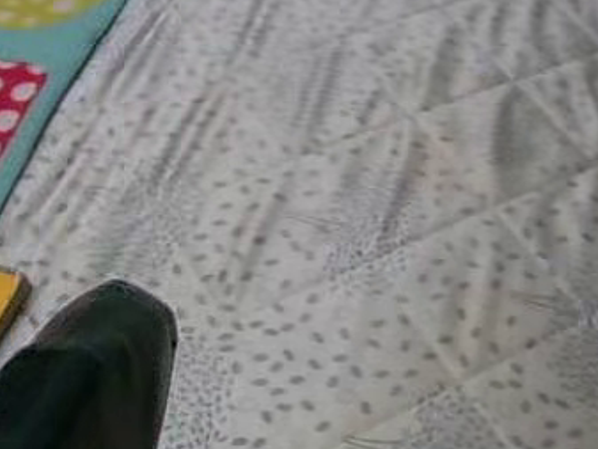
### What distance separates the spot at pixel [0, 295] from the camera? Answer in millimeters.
about 434 mm

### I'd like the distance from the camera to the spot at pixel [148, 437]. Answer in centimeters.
about 9.0 cm

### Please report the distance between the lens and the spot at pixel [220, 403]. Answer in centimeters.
about 40.7 cm

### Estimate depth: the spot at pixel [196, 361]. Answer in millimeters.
about 423 mm

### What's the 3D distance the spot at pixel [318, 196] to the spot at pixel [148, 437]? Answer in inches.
about 16.2 in

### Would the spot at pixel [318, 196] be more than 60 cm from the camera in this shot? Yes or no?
no

